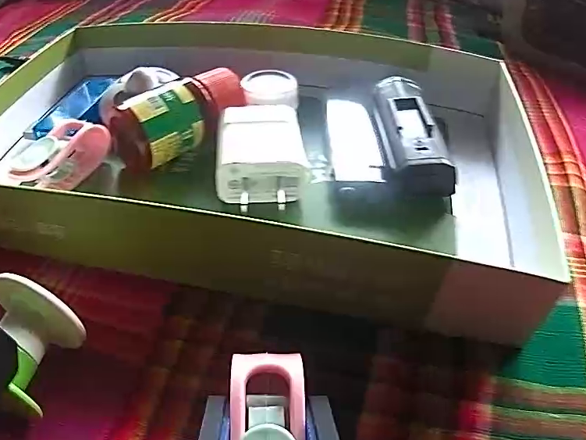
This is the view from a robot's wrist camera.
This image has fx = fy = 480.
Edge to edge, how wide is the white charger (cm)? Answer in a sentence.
The width across the white charger works out to 3.3 centimeters.
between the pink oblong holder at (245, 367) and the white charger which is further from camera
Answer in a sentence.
Checking the pink oblong holder at (245, 367) against the white charger, the farther from the camera turns out to be the white charger.
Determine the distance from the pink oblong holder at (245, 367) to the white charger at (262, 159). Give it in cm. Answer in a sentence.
The distance separating the pink oblong holder at (245, 367) and the white charger at (262, 159) is roughly 8.5 centimeters.
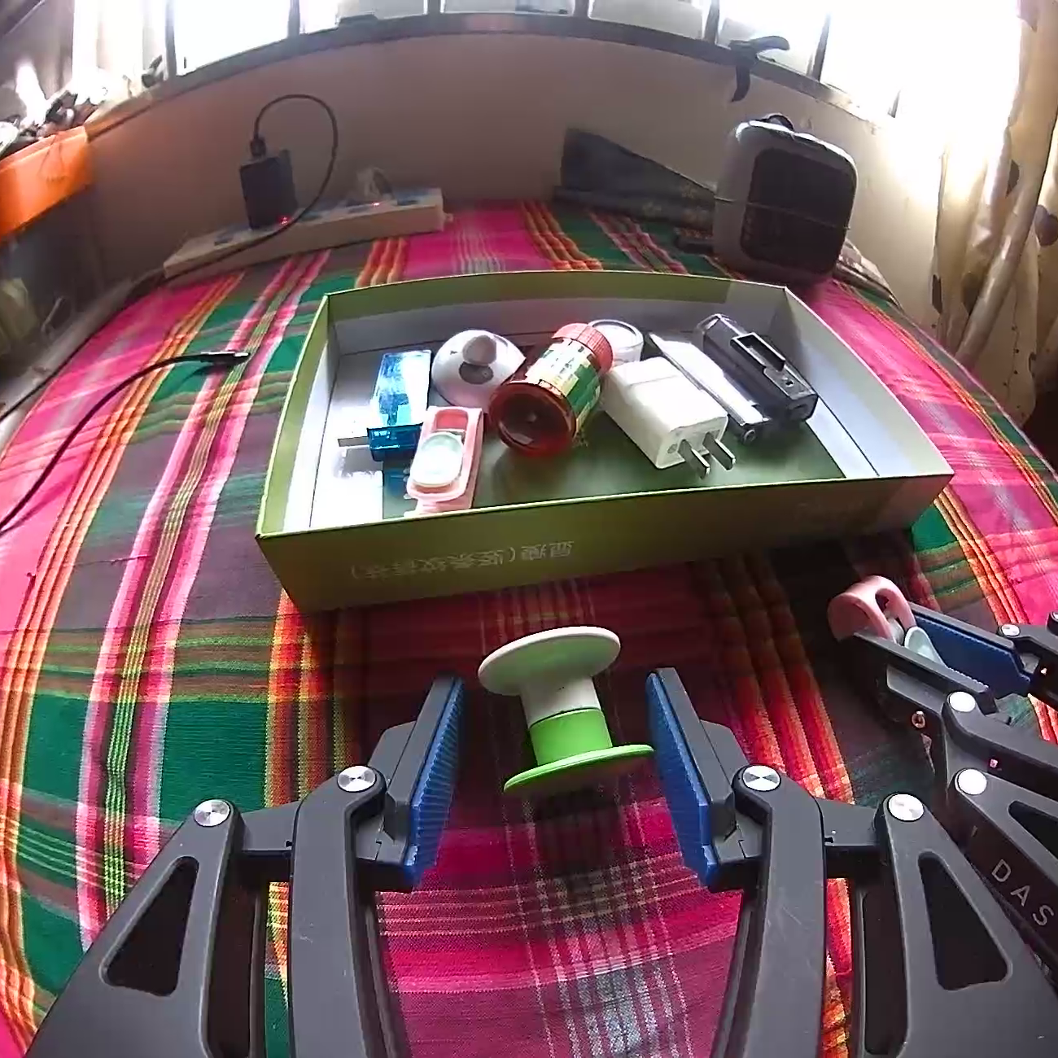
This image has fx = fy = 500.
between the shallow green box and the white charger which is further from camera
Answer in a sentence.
Checking the shallow green box against the white charger, the farther from the camera turns out to be the white charger.
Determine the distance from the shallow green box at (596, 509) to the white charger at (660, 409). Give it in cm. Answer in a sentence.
The distance separating the shallow green box at (596, 509) and the white charger at (660, 409) is roughly 6.7 centimeters.
